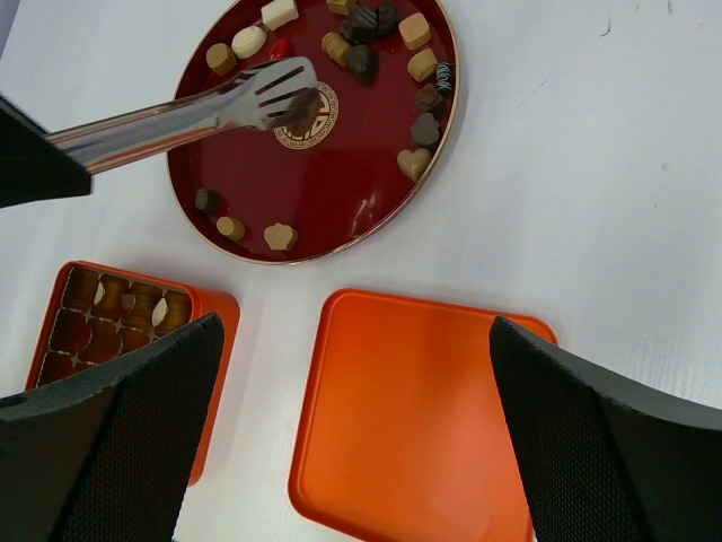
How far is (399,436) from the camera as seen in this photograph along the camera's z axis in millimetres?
339

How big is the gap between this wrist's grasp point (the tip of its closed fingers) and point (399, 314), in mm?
209

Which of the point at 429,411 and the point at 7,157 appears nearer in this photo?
the point at 7,157

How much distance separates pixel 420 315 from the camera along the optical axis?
34.9 centimetres

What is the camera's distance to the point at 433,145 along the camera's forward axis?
35.6 centimetres

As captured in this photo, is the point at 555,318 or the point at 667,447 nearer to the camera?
the point at 667,447

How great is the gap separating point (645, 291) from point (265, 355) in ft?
0.993

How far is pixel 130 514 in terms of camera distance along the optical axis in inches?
3.55

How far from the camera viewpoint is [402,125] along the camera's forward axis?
1.252 feet

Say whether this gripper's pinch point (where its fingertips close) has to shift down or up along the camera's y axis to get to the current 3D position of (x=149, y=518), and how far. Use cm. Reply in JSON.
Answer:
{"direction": "down", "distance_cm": 3.8}

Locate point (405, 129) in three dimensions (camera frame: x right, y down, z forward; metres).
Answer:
(0.037, -0.121, 0.380)

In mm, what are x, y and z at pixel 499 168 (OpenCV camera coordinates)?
(108, -80, 348)

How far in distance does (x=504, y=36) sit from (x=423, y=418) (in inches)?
12.49

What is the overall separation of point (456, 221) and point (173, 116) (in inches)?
8.48

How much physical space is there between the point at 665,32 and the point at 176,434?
0.403 m

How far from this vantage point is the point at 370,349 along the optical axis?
35.9cm

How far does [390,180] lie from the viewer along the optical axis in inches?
14.81

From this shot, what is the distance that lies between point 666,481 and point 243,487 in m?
0.387

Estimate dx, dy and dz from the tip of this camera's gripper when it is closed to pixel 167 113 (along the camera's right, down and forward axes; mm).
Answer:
(-108, -107, 100)

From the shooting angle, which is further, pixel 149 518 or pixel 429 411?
pixel 429 411

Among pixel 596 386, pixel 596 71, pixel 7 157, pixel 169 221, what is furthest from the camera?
pixel 169 221

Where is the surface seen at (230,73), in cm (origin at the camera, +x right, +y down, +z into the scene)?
(-14.0, -20.8, 46.6)

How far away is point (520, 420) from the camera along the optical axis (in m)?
0.118

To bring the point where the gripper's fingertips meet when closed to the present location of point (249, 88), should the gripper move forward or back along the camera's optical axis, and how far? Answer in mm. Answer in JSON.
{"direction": "forward", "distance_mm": 122}

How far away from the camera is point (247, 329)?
40.9 centimetres

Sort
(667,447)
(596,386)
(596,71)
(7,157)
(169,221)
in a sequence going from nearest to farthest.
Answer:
(667,447) < (596,386) < (7,157) < (596,71) < (169,221)

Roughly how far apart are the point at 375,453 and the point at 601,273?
214 mm
